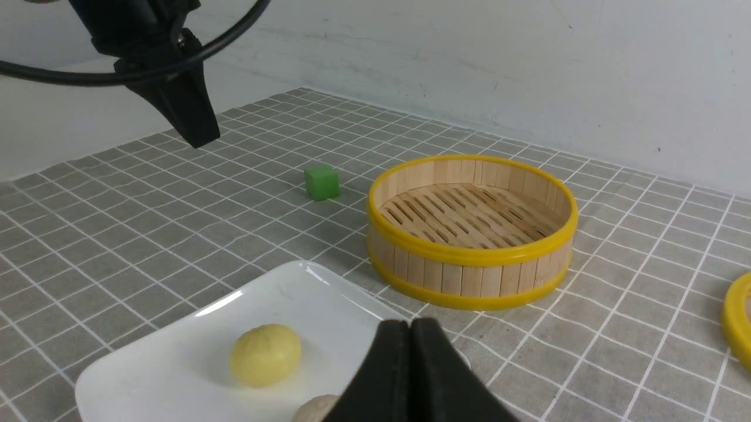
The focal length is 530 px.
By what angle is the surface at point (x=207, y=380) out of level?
2 deg
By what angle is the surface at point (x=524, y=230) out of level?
1 deg
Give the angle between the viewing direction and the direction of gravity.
61 deg
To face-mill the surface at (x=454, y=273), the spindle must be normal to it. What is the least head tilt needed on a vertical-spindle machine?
86 deg
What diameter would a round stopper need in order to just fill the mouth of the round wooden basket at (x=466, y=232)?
0.210 meters
